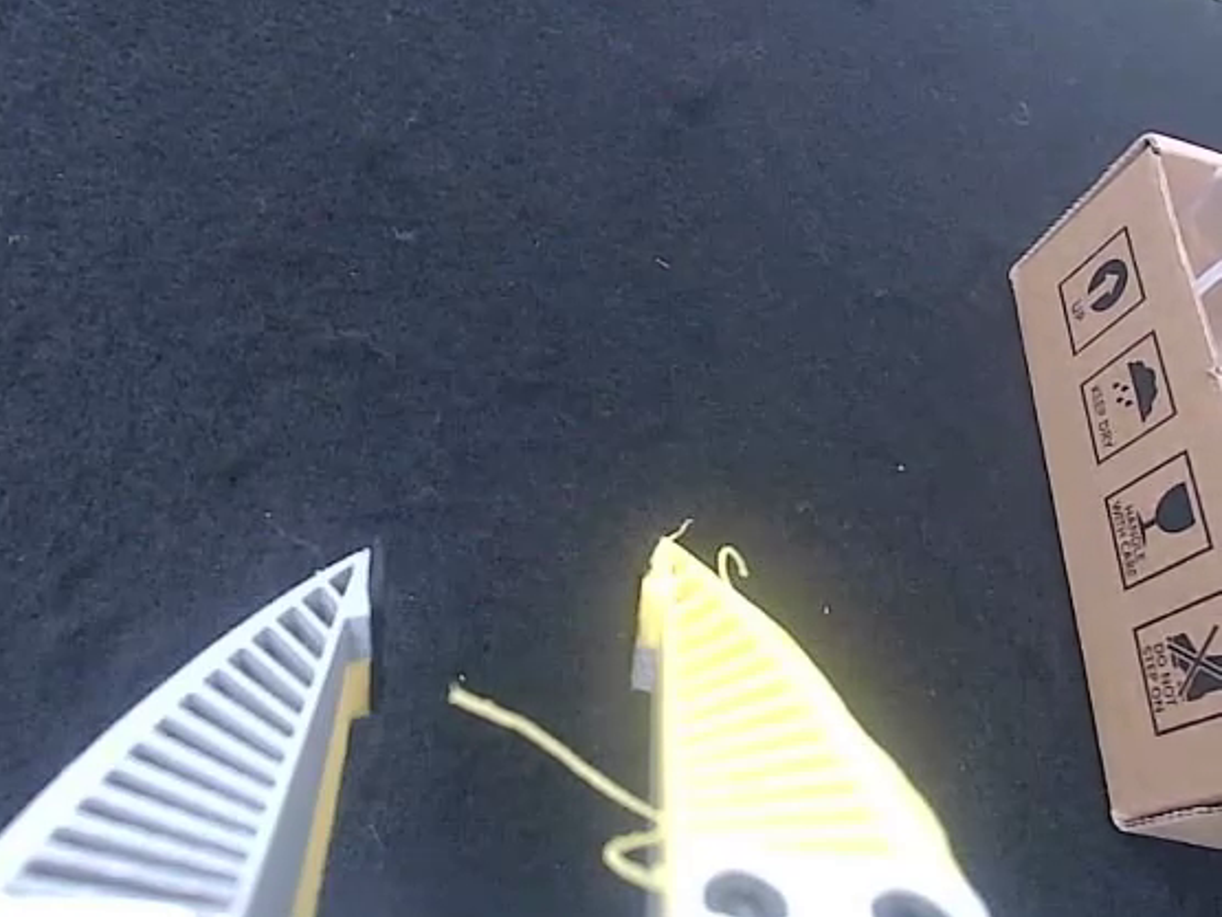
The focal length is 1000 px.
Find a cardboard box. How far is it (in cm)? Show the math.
Pixel: (1117, 328)
Endpoints: (1116, 161), (1116, 823)
Apparent span = 823 - 161 = 662 px
True span: about 15.3 cm
Distance = focal length * true span / apparent span = 1000 * 15.3 / 662 = 23.1 cm
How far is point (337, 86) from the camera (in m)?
0.264
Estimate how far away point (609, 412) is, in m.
0.230
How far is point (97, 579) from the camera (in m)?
0.185
